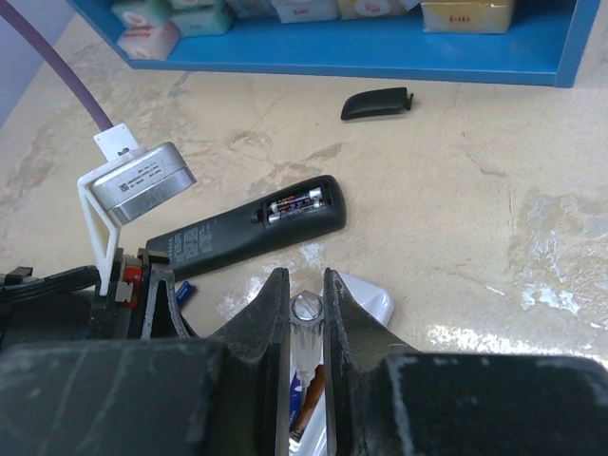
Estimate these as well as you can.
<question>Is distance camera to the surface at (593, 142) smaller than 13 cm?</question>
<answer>No.</answer>
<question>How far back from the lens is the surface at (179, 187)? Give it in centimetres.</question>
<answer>The depth is 17.4 cm.</answer>
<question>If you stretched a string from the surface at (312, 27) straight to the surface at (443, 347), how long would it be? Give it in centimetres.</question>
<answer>Best guess: 33.2 cm.</answer>
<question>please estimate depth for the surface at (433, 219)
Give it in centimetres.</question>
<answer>26.5 cm.</answer>
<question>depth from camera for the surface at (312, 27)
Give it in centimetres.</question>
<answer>Around 38.2 cm.</answer>
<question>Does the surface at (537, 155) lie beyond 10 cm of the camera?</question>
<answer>Yes.</answer>
